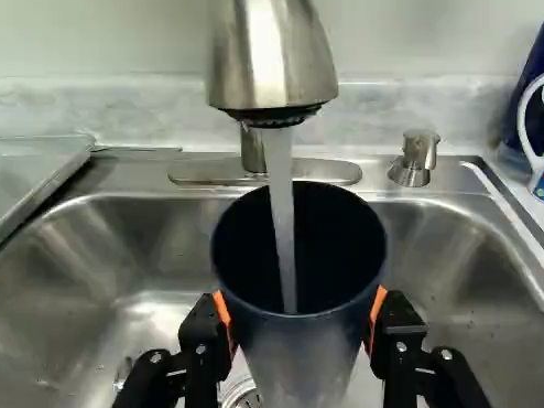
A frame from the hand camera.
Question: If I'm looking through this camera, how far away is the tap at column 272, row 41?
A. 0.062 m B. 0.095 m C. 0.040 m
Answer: B

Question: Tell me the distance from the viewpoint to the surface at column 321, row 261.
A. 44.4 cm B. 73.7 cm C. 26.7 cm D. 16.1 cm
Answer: D

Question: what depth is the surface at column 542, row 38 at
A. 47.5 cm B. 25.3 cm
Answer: B

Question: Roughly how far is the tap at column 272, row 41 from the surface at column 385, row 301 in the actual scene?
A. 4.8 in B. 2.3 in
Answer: A

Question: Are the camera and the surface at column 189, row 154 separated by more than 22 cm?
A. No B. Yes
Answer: B

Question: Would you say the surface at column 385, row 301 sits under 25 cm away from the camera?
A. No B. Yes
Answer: B

